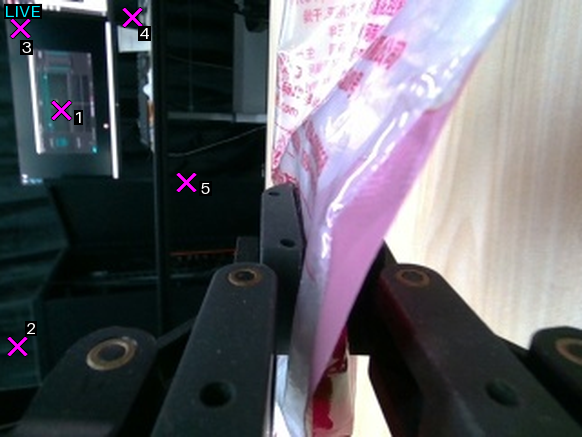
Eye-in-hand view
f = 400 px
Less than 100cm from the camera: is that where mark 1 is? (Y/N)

N.

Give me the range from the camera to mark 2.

Somewhere near 234cm.

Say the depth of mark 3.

Roughly 155cm from the viewpoint.

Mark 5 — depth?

180cm, roughly.

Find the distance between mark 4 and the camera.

It's 162cm away.

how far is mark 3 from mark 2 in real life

About 183cm, straight-line.

